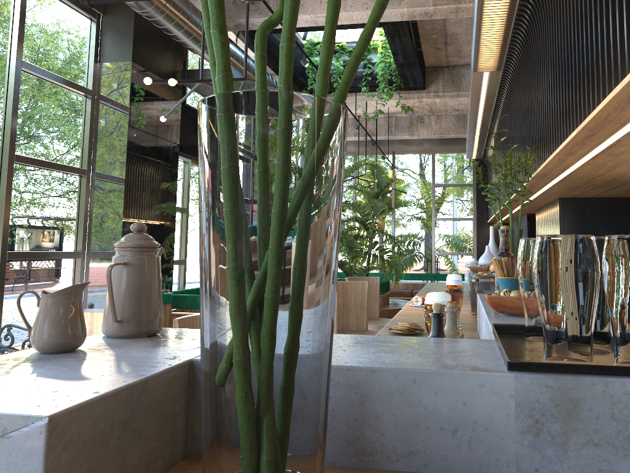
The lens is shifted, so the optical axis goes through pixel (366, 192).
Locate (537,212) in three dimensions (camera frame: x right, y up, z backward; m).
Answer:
(2.61, -0.30, -8.37)

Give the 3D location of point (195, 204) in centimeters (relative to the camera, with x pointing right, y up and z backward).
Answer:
(-246, -16, -783)

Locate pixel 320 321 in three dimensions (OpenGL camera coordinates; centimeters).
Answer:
(-6, -16, -67)

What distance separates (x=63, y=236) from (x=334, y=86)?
4767mm

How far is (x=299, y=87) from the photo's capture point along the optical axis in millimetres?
9064

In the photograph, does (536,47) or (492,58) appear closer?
(492,58)

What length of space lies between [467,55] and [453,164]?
4.82 meters

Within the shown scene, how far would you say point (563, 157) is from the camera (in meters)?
3.79

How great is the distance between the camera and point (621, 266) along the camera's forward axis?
0.85 metres

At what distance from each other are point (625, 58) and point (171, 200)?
209 inches

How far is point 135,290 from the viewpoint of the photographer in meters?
1.10

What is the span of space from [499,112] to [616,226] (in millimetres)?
2536

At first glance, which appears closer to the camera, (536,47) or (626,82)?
(626,82)

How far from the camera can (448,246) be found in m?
13.0

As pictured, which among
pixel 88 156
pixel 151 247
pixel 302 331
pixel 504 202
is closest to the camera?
pixel 302 331

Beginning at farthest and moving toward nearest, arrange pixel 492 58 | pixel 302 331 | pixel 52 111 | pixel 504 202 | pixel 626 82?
pixel 504 202, pixel 52 111, pixel 492 58, pixel 626 82, pixel 302 331

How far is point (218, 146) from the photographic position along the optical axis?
2.16 ft

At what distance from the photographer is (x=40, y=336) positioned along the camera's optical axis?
0.92 meters

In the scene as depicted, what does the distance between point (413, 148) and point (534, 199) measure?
21.8ft

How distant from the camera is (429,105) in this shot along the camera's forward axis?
11632 millimetres

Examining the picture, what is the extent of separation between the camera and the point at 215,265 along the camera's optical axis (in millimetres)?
654

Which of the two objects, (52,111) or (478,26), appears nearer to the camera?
(478,26)

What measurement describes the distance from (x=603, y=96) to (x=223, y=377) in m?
2.41
